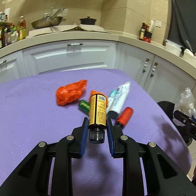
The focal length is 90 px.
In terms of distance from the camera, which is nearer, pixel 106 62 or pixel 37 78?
pixel 37 78

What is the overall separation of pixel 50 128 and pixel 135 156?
17.8 cm

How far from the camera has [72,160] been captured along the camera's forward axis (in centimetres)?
13.1

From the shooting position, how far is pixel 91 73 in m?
0.380

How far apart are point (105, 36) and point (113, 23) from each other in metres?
0.420

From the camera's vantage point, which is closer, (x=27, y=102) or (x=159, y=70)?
(x=27, y=102)

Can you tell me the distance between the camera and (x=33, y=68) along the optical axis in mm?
540

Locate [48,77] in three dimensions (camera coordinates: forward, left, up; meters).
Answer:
(0.335, 0.202, 0.084)

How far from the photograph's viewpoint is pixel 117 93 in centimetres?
25.1

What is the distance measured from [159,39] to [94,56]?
0.869 meters

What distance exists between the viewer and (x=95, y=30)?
0.668 meters

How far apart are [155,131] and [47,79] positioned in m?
0.394

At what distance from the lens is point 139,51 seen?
0.595 metres

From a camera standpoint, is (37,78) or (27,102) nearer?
(27,102)

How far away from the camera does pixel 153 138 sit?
174 millimetres

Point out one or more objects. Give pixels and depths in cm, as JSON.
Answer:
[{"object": "yellow-labelled black-capped bottle", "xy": [97, 112], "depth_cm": 11.9}]

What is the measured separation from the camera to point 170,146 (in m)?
0.154

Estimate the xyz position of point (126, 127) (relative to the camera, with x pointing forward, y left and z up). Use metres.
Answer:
(0.197, -0.065, -0.066)
